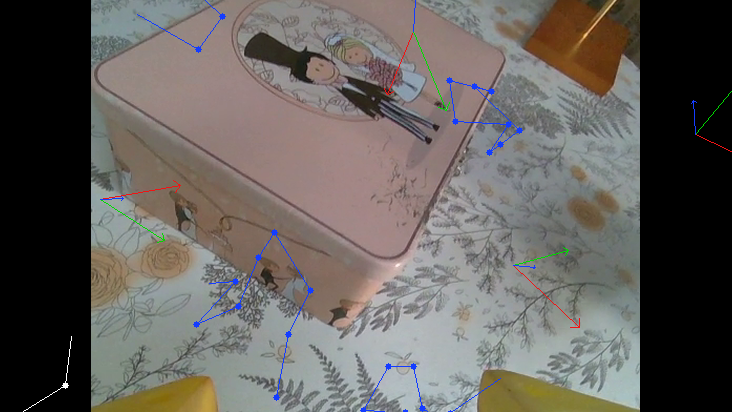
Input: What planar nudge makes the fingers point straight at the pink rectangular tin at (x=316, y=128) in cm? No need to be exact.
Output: left by 2 centimetres, up by 3 centimetres
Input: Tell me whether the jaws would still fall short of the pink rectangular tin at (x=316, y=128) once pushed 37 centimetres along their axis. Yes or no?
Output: no
